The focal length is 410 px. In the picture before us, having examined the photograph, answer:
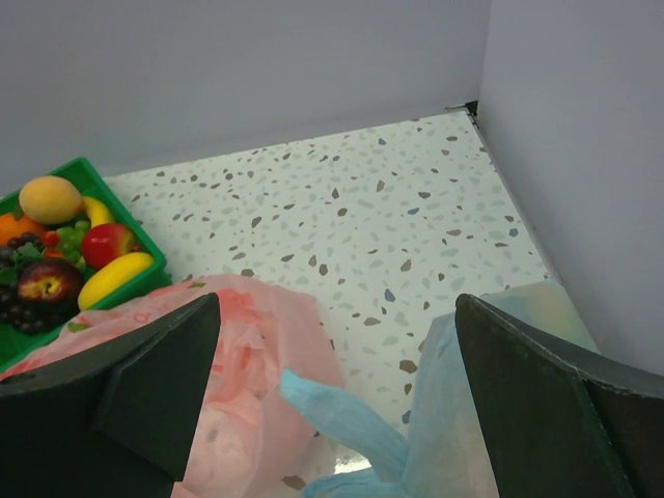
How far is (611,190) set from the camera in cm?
43.5

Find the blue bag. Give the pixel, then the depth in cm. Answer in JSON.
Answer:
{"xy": [444, 415], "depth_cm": 28.4}

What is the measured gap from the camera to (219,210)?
0.689 metres

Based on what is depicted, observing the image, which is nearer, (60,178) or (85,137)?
(60,178)

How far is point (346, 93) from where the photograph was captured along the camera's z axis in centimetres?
75.1

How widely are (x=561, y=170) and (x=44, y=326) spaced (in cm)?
74.0

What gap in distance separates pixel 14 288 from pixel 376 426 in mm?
569

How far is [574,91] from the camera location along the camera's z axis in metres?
0.473

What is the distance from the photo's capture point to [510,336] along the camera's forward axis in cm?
10.2

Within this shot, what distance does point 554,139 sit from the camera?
0.534m

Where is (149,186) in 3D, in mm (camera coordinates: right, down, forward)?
(-357, -130, 760)

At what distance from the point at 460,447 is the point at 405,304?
26.5 cm

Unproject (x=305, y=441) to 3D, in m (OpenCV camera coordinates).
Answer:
(-0.032, 0.169, 0.369)

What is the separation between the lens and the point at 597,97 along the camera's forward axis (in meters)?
0.434

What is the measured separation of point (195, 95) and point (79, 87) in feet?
0.629

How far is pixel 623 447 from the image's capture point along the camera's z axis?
0.062 metres

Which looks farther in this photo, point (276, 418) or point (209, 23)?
point (209, 23)
